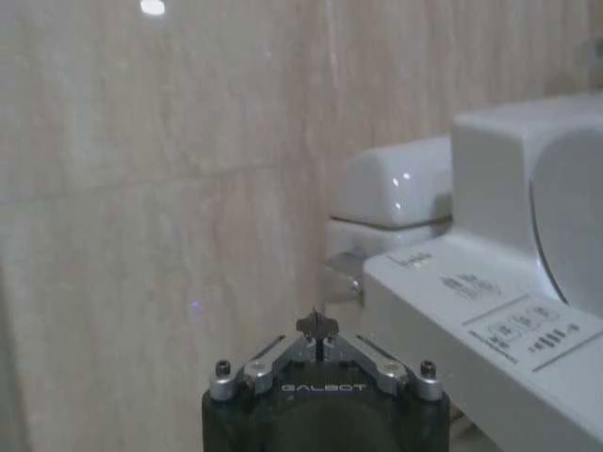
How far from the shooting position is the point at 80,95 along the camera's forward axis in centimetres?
32.6

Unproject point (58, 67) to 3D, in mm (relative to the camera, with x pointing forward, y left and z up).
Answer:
(320, 251, 130)

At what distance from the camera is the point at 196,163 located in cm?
36.6

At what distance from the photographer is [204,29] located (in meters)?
0.375

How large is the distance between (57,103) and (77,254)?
0.392ft

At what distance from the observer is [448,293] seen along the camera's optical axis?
7.75 inches

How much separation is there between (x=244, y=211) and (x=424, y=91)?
333 mm

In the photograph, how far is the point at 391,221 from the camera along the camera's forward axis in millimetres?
310

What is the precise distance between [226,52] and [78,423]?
348 millimetres

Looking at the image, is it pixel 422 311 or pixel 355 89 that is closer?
pixel 422 311

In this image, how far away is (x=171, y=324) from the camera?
348 mm

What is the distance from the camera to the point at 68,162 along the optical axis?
31.9 cm

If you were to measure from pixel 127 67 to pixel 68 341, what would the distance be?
0.746 feet

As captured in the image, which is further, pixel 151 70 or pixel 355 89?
pixel 355 89

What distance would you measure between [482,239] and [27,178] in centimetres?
42.2

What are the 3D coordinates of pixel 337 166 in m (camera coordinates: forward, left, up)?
(0.437, -0.052, 0.072)

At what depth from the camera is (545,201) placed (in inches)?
8.12

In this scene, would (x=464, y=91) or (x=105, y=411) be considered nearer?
(x=105, y=411)

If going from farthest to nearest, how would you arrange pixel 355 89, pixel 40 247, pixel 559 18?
pixel 559 18, pixel 355 89, pixel 40 247

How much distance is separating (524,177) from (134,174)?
364 mm

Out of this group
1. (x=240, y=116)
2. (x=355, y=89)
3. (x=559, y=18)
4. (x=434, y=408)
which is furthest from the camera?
(x=559, y=18)

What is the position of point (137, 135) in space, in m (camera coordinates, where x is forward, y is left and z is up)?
(0.344, 0.183, 0.083)

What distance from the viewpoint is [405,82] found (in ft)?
1.595
